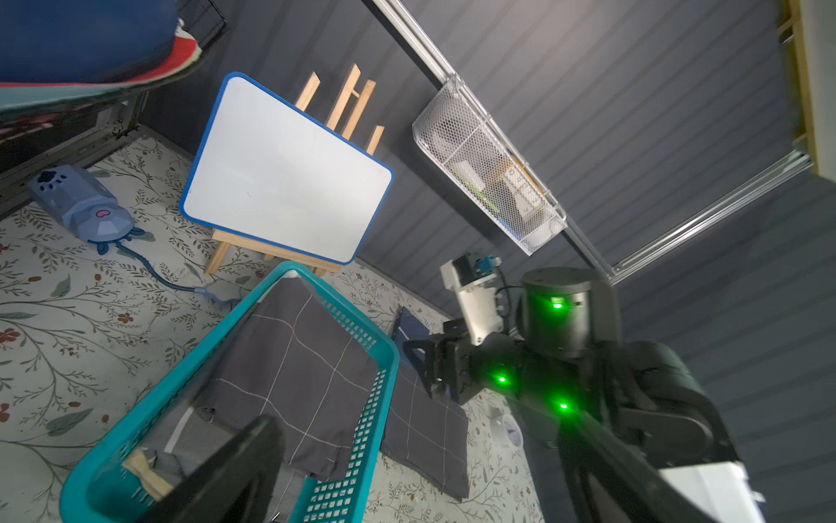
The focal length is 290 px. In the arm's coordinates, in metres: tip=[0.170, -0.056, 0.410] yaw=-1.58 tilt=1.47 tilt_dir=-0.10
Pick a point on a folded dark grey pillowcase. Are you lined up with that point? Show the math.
Folded dark grey pillowcase: pixel (294, 362)
Going straight down, the gripper lands: below the picture
Error right in the picture ≈ 0.037 m
Error up in the picture ≈ 0.208 m
Picture right, in the arm's axes = (cos(yaw), sin(yaw)) = (cos(-1.58), sin(-1.58)) = (-0.009, -1.000)
Picture up, in the arm's axes = (-sin(yaw), cos(yaw)) = (1.000, -0.009)
Move = error right × picture right + error up × picture up = 0.037 × (-0.009, -1.000) + 0.208 × (1.000, -0.009) = (0.208, -0.039) m
Target = tip + move = (0.170, -0.056) + (0.208, -0.039) = (0.378, -0.095) m
Length of the move = √(0.208² + (-0.039)²) = 0.212 m
Lined up (within 0.02 m)? 0.212 ≥ 0.02, so no
